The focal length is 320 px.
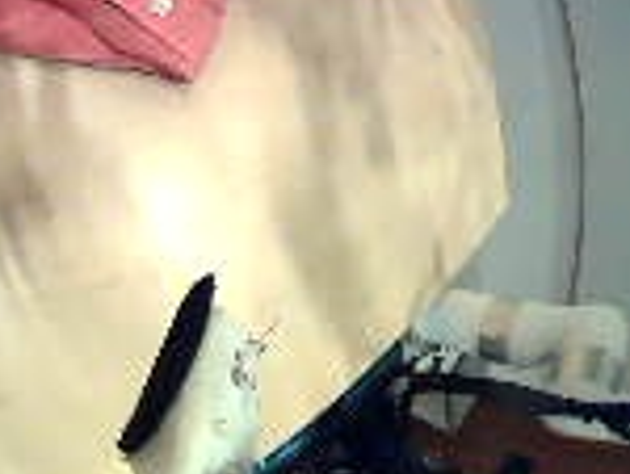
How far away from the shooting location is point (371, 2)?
28.8 centimetres

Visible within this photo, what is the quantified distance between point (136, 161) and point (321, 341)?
23.4 cm

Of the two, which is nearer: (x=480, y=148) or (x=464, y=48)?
(x=464, y=48)

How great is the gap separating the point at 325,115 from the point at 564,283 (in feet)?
4.331

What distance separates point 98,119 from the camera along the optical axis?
0.500ft

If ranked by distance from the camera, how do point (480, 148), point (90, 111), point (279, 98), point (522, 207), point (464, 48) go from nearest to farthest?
1. point (90, 111)
2. point (279, 98)
3. point (464, 48)
4. point (480, 148)
5. point (522, 207)

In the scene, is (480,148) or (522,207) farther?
(522,207)

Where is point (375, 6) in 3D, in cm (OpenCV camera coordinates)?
(7.3, -25.5, 29.4)

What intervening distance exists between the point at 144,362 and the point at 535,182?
1.236 metres

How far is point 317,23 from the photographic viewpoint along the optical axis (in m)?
0.244

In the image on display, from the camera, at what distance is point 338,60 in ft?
0.881

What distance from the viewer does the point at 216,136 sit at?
206mm

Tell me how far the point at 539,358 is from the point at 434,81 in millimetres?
403

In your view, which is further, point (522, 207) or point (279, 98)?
point (522, 207)

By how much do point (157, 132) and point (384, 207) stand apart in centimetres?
24.7

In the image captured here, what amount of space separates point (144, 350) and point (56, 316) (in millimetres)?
63

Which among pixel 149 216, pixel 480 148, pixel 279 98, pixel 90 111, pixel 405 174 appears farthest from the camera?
pixel 480 148

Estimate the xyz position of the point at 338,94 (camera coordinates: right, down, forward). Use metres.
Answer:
(0.023, -0.132, 0.276)

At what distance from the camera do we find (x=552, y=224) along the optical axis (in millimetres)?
1026

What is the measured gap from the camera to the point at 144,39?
13.3 cm

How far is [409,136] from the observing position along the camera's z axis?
36.5 centimetres

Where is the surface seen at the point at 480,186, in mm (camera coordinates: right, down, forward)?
(307, -81, 548)

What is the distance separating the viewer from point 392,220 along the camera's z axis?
36.4 cm
